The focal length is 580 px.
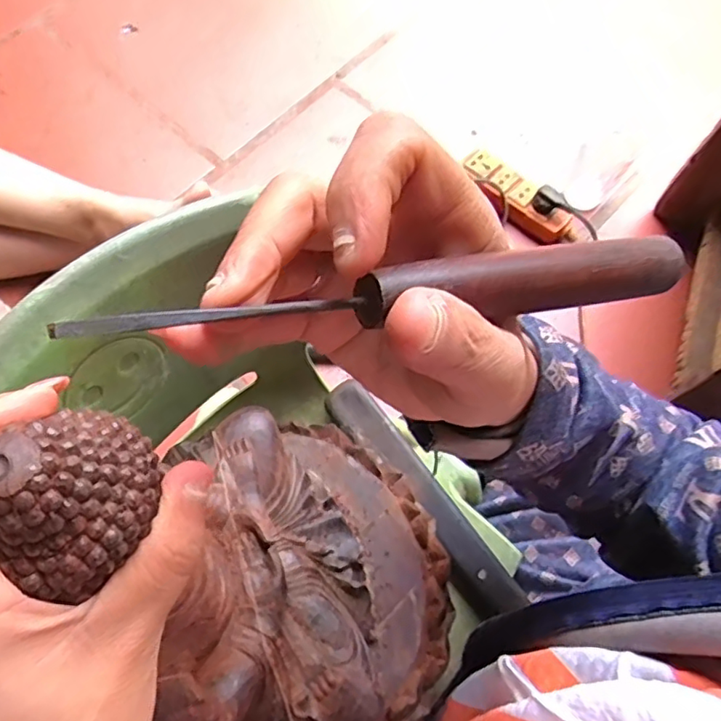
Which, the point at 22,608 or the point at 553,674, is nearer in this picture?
the point at 22,608

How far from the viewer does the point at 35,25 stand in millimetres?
1039

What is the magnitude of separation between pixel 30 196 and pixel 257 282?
751mm

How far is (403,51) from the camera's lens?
1014 millimetres

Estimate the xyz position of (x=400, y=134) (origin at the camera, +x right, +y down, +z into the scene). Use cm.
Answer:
(0.9, -5.4, 14.3)

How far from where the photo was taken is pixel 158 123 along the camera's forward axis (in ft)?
3.175

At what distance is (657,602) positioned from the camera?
0.853 ft

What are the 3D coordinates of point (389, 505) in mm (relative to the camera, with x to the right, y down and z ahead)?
(19, 98, 390)

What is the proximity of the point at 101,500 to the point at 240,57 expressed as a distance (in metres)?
1.002

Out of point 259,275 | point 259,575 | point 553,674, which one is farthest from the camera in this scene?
point 259,575

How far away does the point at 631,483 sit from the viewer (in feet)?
1.021

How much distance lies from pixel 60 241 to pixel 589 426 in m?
0.737

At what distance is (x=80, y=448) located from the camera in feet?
0.480

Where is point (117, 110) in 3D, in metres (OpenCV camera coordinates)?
(-0.413, -0.421, 0.981)

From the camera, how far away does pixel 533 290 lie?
16.9cm

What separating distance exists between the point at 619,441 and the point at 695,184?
2.020 ft

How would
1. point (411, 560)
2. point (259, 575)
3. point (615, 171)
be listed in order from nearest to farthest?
point (259, 575)
point (411, 560)
point (615, 171)

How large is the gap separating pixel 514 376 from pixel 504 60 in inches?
35.29

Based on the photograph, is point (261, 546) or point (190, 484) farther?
point (261, 546)

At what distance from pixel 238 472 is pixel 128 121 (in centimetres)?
84.5

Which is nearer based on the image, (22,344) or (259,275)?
(259,275)

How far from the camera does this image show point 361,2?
38.49 inches

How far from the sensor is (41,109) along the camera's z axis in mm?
978
